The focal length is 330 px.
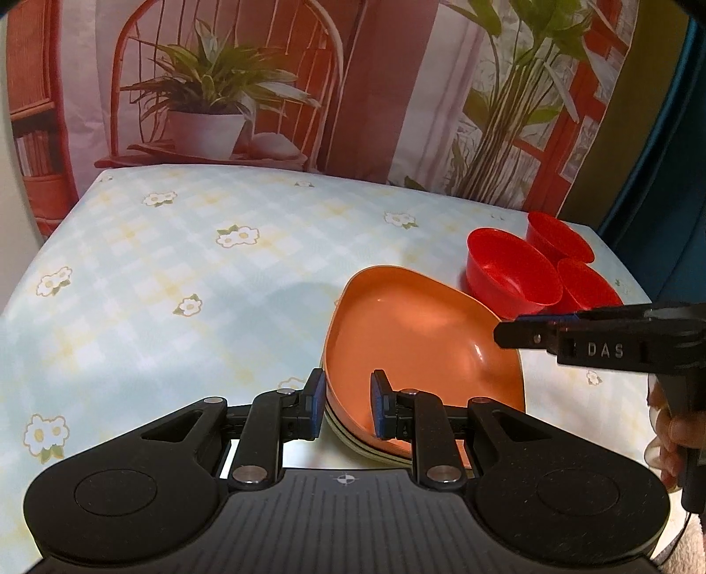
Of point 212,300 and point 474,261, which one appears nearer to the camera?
point 212,300

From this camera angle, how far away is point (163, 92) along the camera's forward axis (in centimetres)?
41.3

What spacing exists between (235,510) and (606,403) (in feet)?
1.225

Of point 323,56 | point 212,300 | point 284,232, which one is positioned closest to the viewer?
point 212,300

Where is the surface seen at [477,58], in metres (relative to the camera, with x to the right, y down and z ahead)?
(0.212, -0.388, 0.402)

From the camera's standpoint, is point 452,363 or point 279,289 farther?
point 279,289

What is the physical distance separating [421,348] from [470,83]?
0.467 meters

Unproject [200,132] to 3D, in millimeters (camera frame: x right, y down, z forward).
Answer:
(-249, -283, 474)

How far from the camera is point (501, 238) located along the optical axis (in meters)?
0.346

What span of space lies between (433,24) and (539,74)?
206 millimetres

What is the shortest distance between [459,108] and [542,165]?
0.214 metres

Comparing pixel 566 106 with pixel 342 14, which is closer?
pixel 342 14

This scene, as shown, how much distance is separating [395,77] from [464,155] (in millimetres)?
192

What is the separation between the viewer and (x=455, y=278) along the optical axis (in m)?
0.349

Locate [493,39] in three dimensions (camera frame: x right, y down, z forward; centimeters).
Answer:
(23.8, -41.8, 37.2)

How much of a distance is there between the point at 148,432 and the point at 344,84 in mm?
529

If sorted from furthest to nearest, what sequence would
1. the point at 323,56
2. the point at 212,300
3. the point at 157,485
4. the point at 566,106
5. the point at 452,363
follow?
the point at 566,106, the point at 323,56, the point at 212,300, the point at 452,363, the point at 157,485

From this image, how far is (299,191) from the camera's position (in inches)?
16.51

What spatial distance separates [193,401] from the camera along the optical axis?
0.200 meters

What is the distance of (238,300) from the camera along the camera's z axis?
0.888ft

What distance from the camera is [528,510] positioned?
44 mm

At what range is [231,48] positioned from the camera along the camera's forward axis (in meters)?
0.380

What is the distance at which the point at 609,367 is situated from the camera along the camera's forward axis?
125 millimetres
